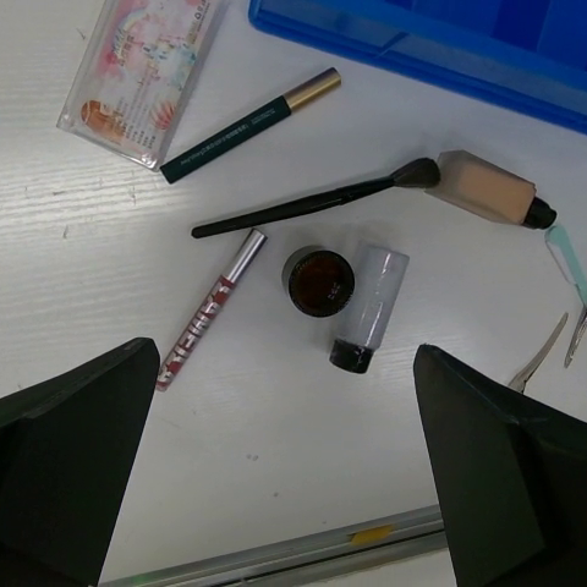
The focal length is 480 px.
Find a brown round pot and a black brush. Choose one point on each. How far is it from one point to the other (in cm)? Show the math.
Brown round pot: pixel (317, 279), depth ≈ 32.0 cm
Black brush: pixel (314, 202), depth ≈ 32.9 cm
Gap in the image plane ≈ 5.3 cm
Depth gap = 32.9 − 32.0 = 0.9 cm
Distance = √(gap in the image plane² + depth gap²) = √(5.3² + 0.9²) = 5.4 cm
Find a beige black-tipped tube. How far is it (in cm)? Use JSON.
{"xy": [491, 192], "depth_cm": 33.4}
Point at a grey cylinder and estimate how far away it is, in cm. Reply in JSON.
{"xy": [367, 306], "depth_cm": 33.2}
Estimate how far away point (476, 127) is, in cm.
35.1
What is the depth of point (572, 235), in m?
0.39
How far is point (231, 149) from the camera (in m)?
0.32
